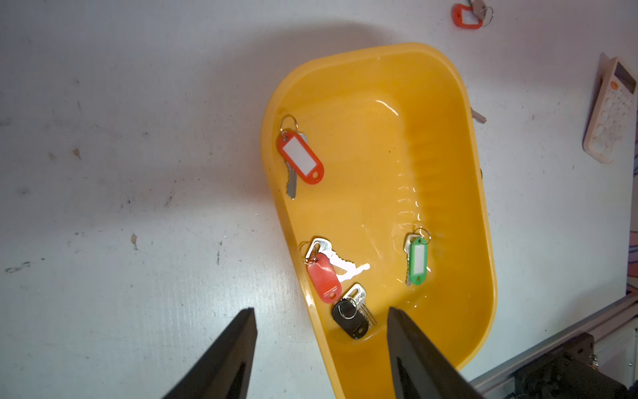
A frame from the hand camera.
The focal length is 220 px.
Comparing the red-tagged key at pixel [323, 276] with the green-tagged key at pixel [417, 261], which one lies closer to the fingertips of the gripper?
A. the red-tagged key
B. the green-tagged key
A. the red-tagged key

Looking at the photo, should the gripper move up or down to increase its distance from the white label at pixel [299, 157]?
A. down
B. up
A. down

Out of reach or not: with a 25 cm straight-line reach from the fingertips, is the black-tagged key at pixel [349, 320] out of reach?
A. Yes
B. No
B. No

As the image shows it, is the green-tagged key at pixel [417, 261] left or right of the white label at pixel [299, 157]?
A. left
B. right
B. right

